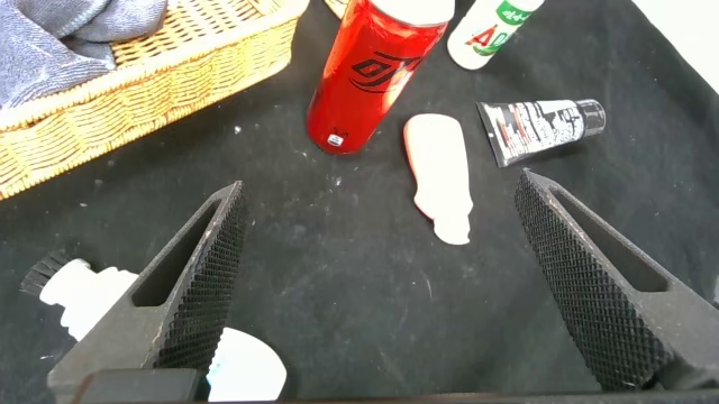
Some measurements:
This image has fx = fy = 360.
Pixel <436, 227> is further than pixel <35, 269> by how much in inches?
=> 3.9 in
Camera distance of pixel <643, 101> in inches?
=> 19.7 in
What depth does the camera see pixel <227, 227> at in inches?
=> 3.9 in
